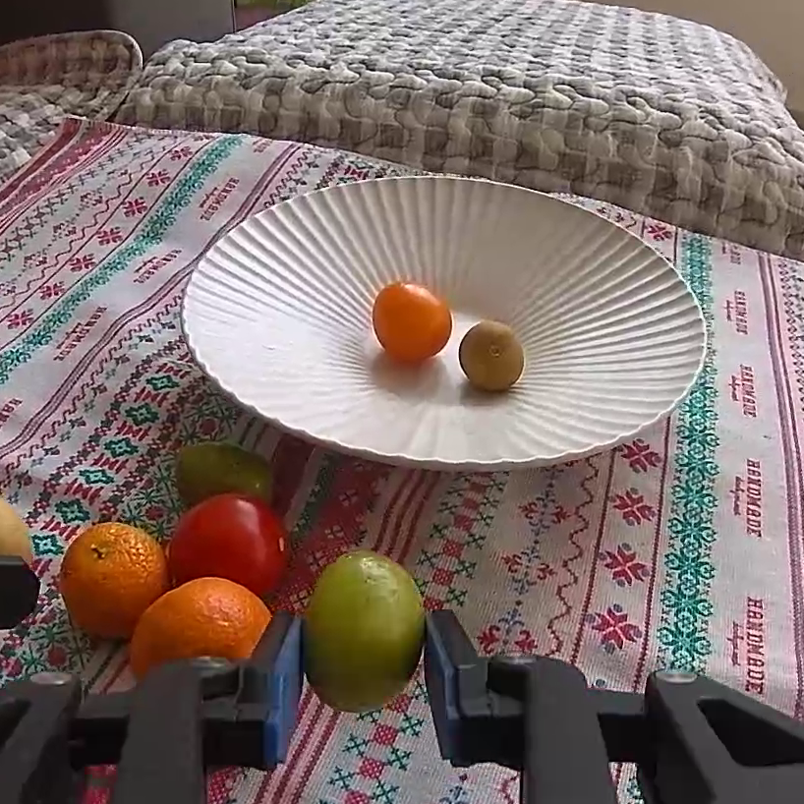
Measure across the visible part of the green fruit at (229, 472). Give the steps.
Real size ≈ 3.3 cm
Endpoints: (175, 474), (271, 472)
Size in the image = √((271 - 175)² + (474 - 472)²) = 96 px
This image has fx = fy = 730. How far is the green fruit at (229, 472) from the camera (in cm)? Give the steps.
Depth = focal length × real size / size in the image = 730 × 3.3 / 96 = 25.1 cm
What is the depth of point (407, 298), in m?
0.29
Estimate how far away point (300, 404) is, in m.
0.25
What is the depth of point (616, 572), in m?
0.23
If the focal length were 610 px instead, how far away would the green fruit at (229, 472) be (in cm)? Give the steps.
Depth = focal length × real size / size in the image = 610 × 3.3 / 96 = 21.0 cm
